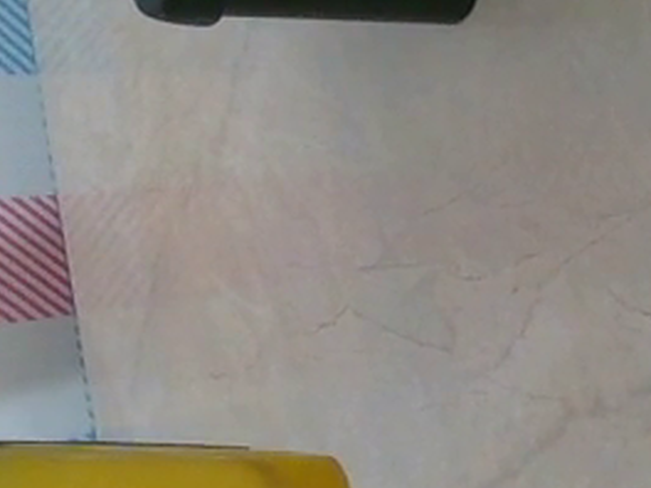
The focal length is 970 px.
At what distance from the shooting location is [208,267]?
17.66 inches

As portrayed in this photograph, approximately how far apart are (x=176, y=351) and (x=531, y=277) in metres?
0.28

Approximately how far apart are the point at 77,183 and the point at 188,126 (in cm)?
19.6

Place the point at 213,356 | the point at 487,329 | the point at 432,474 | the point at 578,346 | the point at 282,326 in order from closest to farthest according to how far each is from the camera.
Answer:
the point at 578,346 < the point at 487,329 < the point at 432,474 < the point at 282,326 < the point at 213,356

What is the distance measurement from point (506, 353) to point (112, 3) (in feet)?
1.12

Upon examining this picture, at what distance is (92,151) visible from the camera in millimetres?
589

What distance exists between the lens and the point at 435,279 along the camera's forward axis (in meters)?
0.29

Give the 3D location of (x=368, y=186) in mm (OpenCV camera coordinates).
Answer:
(15, -18, 320)

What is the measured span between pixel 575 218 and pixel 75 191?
0.45 metres

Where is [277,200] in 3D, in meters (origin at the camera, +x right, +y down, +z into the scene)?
(-0.017, -0.016, 0.379)

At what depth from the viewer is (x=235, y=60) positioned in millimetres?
400

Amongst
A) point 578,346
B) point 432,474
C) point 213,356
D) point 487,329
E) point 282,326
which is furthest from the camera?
point 213,356

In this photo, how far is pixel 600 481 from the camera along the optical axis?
0.767ft

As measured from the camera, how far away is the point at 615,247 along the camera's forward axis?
22.4cm

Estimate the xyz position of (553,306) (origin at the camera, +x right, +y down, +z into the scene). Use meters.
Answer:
(0.059, 0.016, 0.245)

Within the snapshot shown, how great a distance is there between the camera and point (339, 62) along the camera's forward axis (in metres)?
0.33

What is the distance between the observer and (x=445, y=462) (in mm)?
295

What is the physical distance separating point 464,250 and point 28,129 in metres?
0.52

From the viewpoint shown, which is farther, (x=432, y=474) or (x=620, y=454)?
(x=432, y=474)

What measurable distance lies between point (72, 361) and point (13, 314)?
0.05 meters

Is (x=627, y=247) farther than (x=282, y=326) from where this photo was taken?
No

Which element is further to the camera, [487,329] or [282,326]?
[282,326]

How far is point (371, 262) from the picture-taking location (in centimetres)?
32.3
